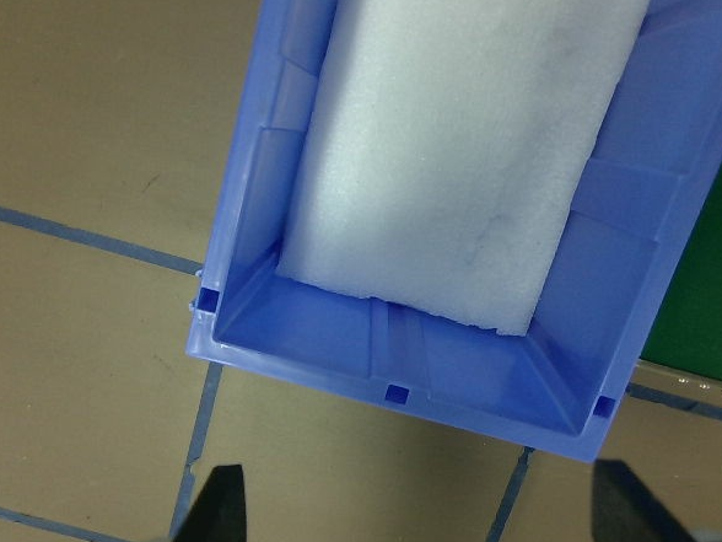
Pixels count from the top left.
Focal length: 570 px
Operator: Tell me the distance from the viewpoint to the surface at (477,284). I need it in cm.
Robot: roughly 35.2 centimeters
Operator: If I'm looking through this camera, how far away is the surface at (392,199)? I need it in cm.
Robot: roughly 34.0 centimeters
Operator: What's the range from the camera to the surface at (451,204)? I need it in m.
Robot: roughly 0.340 meters
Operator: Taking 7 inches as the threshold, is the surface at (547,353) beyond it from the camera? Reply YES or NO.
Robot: YES
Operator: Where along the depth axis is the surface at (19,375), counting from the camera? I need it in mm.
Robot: roughly 409 millimeters
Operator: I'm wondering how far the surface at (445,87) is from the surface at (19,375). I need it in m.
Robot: roughly 0.352 meters
